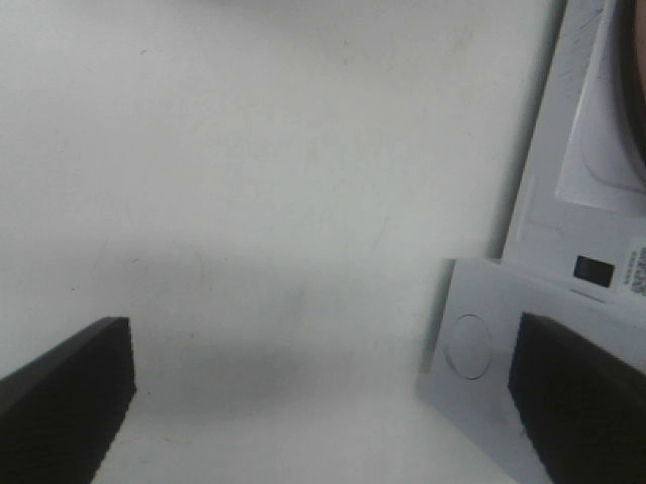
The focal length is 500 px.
The side offset from the fingertips to the round button works out to 8.8 centimetres to the right.
Looking through the camera, the round button is about 29.3 centimetres away.
